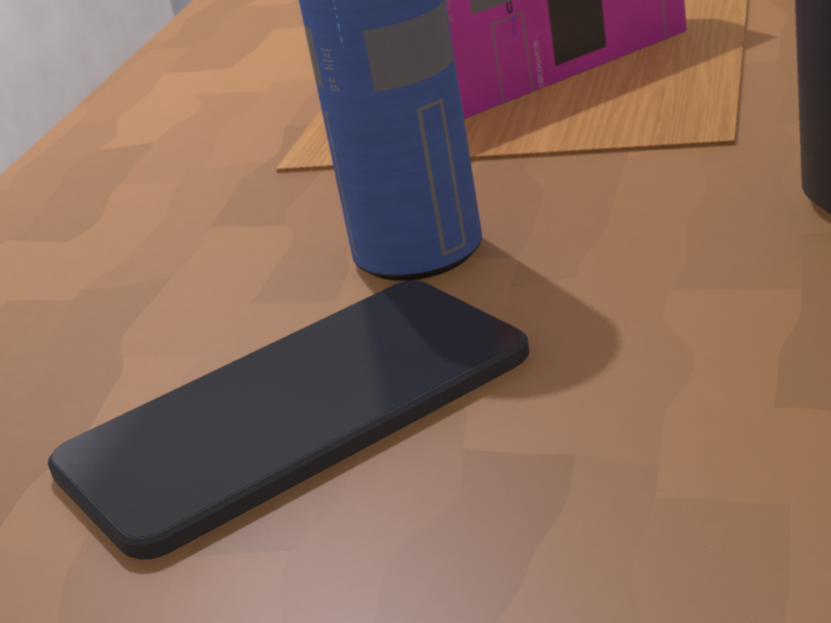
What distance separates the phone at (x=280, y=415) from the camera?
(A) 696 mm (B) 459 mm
B
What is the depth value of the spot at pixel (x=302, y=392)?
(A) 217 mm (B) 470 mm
B
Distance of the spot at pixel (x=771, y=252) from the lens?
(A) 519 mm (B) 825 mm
A
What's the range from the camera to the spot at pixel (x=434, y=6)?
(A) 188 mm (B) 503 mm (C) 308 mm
B
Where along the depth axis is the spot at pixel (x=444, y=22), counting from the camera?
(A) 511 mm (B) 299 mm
A
